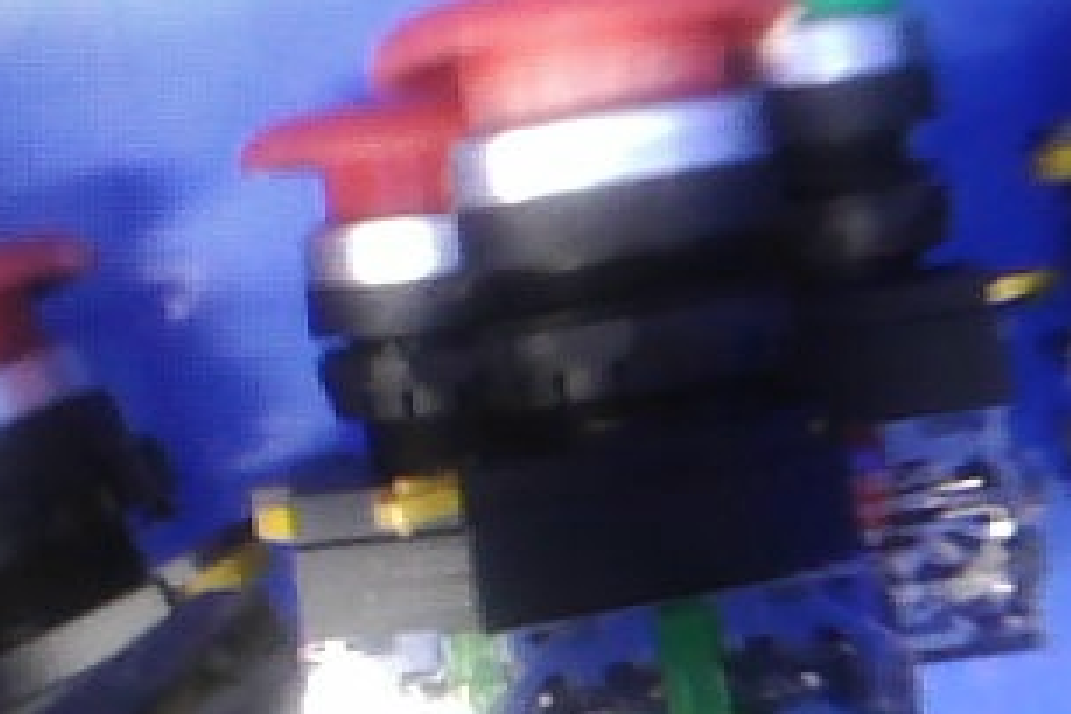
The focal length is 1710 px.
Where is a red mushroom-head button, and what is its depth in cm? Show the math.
Pixel: (628, 33)
Edge pixels: (372, 79), (793, 6)
Apparent span = sqrt((793 - 372)^2 + (79 - 6)^2) = 427 px
Real span ≈ 3.7 cm
Distance = focal length * real span / apparent span = 1710 * 3.7 / 427 = 14.8 cm
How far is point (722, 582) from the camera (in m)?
0.147
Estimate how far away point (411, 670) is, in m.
0.170
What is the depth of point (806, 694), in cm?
14.8
